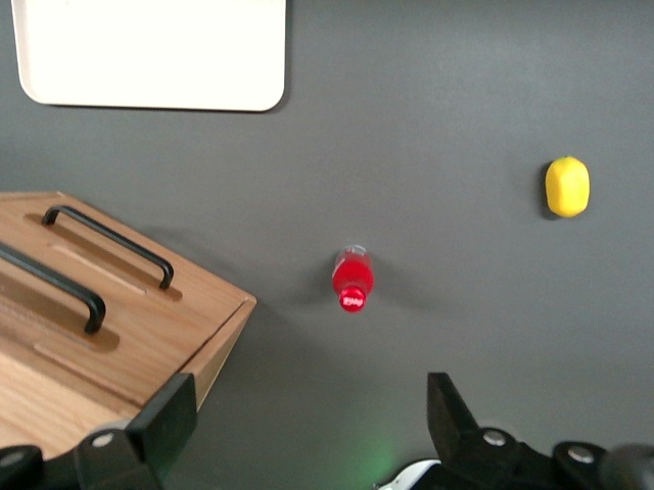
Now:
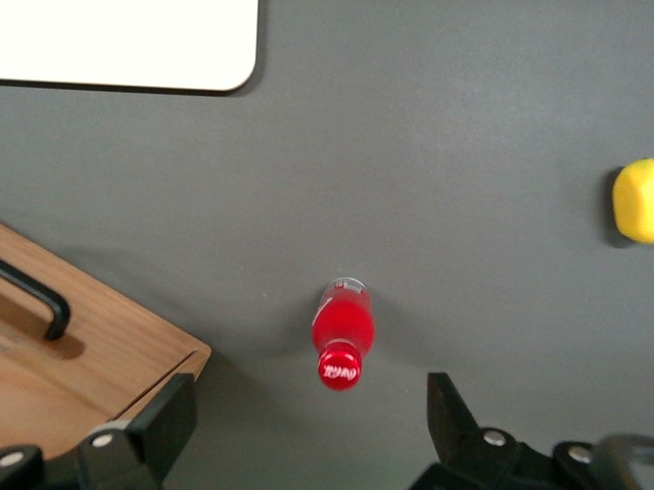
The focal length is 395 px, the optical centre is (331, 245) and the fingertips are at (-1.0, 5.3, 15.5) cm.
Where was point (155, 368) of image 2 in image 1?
[225, 309]
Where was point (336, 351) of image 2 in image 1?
[350, 289]
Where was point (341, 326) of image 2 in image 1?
[353, 275]
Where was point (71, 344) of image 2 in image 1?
[173, 292]
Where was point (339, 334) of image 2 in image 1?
[351, 280]
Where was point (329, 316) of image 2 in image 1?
[344, 270]
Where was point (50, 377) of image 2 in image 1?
[172, 310]
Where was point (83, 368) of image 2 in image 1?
[185, 306]
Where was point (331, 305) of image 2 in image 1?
[344, 263]
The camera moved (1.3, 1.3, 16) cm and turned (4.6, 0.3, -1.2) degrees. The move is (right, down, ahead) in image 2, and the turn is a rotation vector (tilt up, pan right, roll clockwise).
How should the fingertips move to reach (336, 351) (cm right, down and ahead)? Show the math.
In image 1: (350, 289)
Lens distortion: small
Without the rotation = (350, 289) rotated by (-4.6, -0.3, 1.2) degrees = (347, 322)
Shift in y = 322 - 351 = -29 px
Pixels from centre = 322 - 245 = 77 px
Depth = (focal length * move down - pixels from centre * move ahead) / shift = (395 * 1.3 - 77 * 16) / (-29) = (513.5 - 1232) / (-29) = -718.5 / (-29) = 24.8 cm
Right of the camera = (x - centre x) * depth / focal length = (336 - 331) * 24.8 / 395 = 0.3 cm
Down from the camera = (y - centre y) * depth / focal length = (351 - 245) * 24.8 / 395 = 6.7 cm
Offset = (right, down, depth) - fingertips = (0.3, 6.7, 24.8) - (-1.0, 5.3, 15.5) = (1.3, 1.4, 9.3) cm
Between the fingers? no
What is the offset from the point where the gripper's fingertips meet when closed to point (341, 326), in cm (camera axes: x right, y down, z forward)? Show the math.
In image 1: (353, 275)
Lens distortion: small
Without the rotation = (353, 275) rotated by (-4.6, -0.3, 1.2) degrees = (350, 308)
Shift in y = 308 - 326 = -18 px
Pixels from centre = 308 - 245 = 63 px
Depth = (focal length * move down - pixels from centre * move ahead) / shift = (395 * 1.3 - 63 * 16) / (-18) = (513.5 - 1008) / (-18) = -494.5 / (-18) = 27.5 cm
Right of the camera = (x - centre x) * depth / focal length = (341 - 331) * 27.5 / 395 = 0.7 cm
Down from the camera = (y - centre y) * depth / focal length = (326 - 245) * 27.5 / 395 = 5.6 cm
Offset = (right, down, depth) - fingertips = (0.7, 5.6, 27.5) - (-1.0, 5.3, 15.5) = (1.7, 0.3, 12.0) cm
Between the fingers? no
